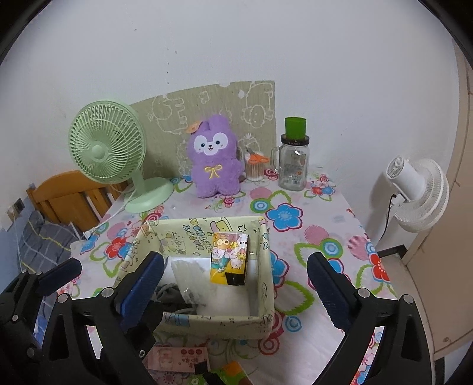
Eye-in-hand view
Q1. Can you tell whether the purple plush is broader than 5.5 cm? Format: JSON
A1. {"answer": true}

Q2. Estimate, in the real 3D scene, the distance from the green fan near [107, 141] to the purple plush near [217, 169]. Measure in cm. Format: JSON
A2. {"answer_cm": 27.8}

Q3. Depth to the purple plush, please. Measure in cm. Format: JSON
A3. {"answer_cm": 45.3}

